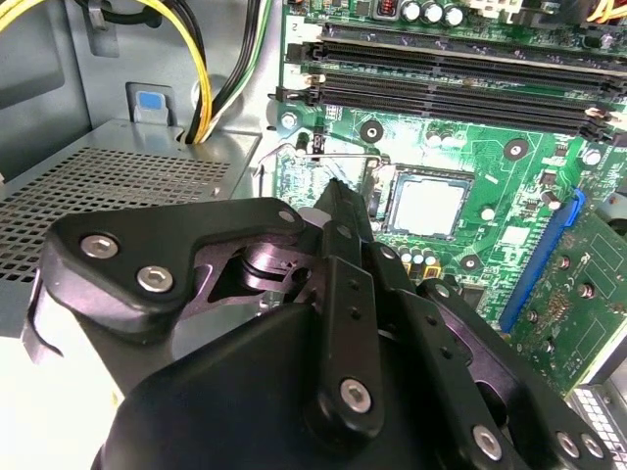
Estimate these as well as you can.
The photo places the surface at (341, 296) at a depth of 88 mm.
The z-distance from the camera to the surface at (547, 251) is 219 mm.
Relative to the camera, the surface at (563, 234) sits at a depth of 209 mm.
